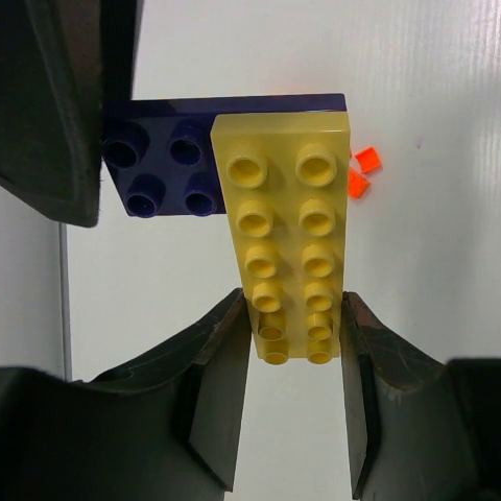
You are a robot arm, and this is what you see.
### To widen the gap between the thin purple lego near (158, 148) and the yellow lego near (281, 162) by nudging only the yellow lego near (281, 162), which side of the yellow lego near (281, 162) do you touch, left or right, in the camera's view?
left

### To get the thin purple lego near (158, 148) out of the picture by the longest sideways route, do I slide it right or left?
right

